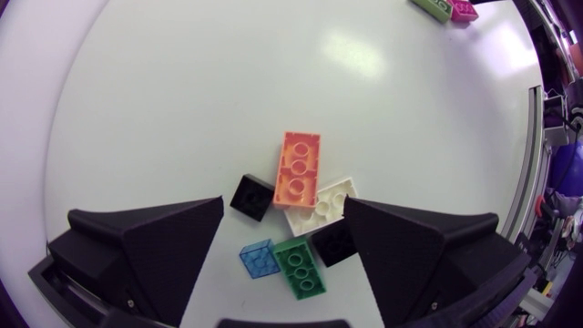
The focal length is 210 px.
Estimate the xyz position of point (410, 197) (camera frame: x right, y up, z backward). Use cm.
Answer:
(13.3, -5.1, -18.1)

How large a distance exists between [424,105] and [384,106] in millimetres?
52

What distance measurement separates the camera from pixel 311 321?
18.5cm

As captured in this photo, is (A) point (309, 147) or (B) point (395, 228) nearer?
(B) point (395, 228)

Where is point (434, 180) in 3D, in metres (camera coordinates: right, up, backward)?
(0.165, -0.035, -0.178)

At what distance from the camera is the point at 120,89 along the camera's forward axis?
21.9 centimetres

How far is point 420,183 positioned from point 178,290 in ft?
0.729

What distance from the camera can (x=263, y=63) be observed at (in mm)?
199

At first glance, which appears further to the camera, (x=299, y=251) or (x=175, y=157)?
(x=175, y=157)

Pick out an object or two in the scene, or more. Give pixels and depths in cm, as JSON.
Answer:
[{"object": "green brick", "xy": [301, 270], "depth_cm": 17.4}, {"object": "small blue brick", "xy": [260, 258], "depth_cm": 17.6}]

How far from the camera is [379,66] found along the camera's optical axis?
0.187 meters

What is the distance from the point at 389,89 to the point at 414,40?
0.270 feet

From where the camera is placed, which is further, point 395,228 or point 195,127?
point 195,127

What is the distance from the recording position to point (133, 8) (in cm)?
22.7

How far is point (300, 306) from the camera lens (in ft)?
0.614

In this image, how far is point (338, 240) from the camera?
0.166m

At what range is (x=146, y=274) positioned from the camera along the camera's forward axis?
4.6 centimetres
